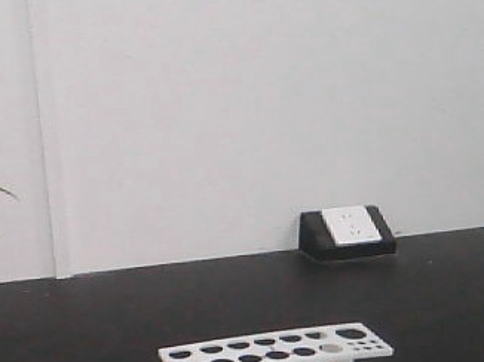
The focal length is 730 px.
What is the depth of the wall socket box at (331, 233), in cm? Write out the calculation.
Physical size ≈ 15.6 cm
Edges: (299, 238), (388, 227)
Size in pixels = √((388 - 299)² + (238 - 227)²) = 90 px
Distance = focal length × physical size / size in pixels = 730 × 15.6 / 90 = 126.5 cm
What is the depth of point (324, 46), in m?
1.234
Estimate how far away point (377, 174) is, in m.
1.341
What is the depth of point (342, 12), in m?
1.223
